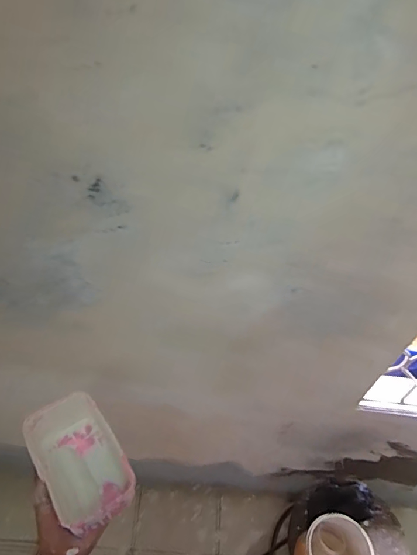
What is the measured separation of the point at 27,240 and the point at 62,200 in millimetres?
107

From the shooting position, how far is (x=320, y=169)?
21.57 inches

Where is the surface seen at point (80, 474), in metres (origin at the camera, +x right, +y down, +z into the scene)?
(-0.199, 0.307, 0.656)

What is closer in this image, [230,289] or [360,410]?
[230,289]

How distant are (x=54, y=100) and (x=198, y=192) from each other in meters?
0.21

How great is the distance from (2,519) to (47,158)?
4.940ft

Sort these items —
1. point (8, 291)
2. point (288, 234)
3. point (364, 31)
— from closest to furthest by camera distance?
point (364, 31) < point (288, 234) < point (8, 291)

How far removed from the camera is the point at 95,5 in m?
0.41

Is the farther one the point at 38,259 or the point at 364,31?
the point at 38,259

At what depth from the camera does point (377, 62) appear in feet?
1.44

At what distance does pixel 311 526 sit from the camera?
105.0 cm

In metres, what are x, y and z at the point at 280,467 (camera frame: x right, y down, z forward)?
(0.241, 0.637, 1.413)

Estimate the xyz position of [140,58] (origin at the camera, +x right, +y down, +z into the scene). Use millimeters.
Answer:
(-73, -233, 448)

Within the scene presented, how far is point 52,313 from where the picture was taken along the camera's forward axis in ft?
2.69

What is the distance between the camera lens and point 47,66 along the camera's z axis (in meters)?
0.47

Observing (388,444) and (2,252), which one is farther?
(388,444)

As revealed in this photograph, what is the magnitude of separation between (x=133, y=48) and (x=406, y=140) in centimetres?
32.9

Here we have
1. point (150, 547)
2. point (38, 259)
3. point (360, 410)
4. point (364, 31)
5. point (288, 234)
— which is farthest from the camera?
point (150, 547)

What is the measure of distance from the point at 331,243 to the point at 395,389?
60.8 centimetres

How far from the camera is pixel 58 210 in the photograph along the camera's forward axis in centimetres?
61.8

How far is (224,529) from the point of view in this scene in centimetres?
156.7

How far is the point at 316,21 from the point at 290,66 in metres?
0.05

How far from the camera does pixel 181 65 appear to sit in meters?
0.45
